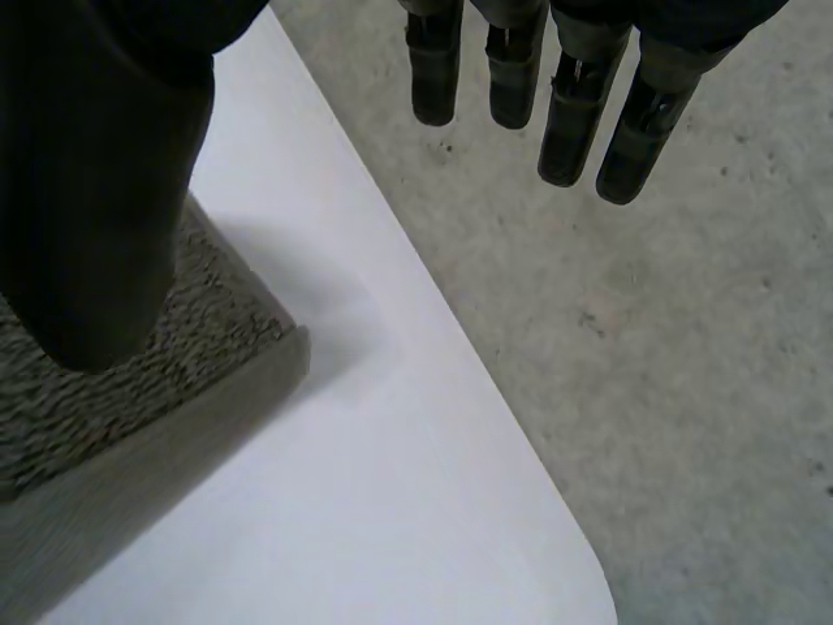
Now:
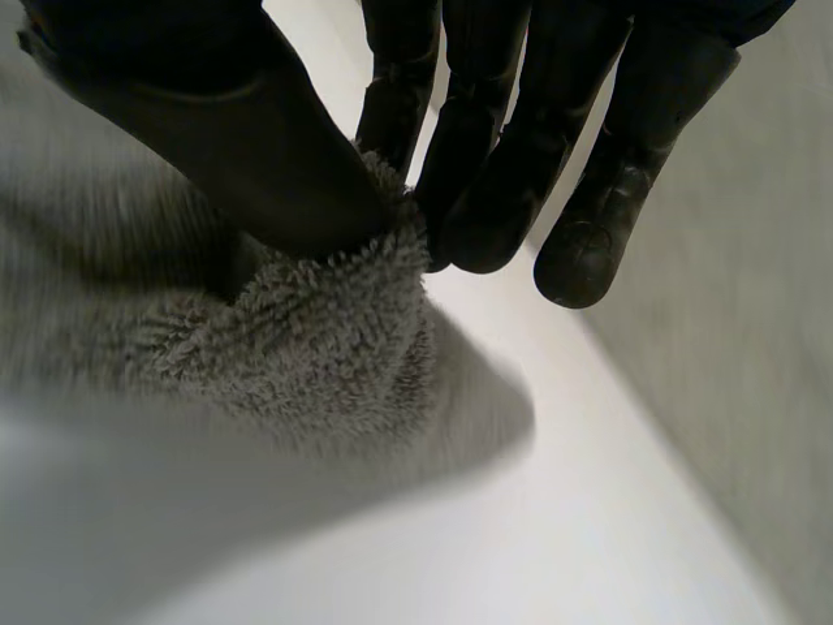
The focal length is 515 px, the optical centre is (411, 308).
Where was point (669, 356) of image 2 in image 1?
[454, 185]
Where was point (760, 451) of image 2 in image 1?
[537, 287]
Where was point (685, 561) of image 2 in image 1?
[447, 394]
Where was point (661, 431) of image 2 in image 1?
[442, 273]
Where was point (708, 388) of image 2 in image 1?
[491, 221]
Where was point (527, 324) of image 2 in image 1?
[269, 107]
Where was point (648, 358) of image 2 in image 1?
[432, 189]
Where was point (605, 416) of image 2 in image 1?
[371, 237]
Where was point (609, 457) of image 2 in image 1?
[365, 275]
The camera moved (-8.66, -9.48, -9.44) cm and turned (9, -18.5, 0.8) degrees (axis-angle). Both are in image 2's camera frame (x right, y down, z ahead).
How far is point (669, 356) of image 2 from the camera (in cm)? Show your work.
Match in image 1: (454, 185)
Lens distortion: small
Corrected for the turn = (454, 185) rotated by (-9, 18.5, -0.8) degrees = (628, 260)
Disparity in y = 260 - 356 = -96 px
Pixels from centre = 260 - 308 = -48 px
Depth = (focal length * move down - pixels from centre * move ahead) / disparity = (515 * (-9.48) - (-48) * (-9.44)) / (-96) = (-4882.2 - 453.12) / (-96) = -5335.32 / (-96) = 55.6 cm
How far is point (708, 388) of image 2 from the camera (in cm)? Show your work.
Match in image 1: (491, 221)
Lens distortion: small
Corrected for the turn = (491, 221) rotated by (-9, 18.5, -0.8) degrees = (674, 296)
Disparity in y = 296 - 388 = -92 px
Pixels from centre = 296 - 308 = -12 px
Depth = (focal length * move down - pixels from centre * move ahead) / disparity = (515 * (-9.48) - (-12) * (-9.44)) / (-92) = (-4882.2 - 113.28) / (-92) = -4995.48 / (-92) = 54.3 cm
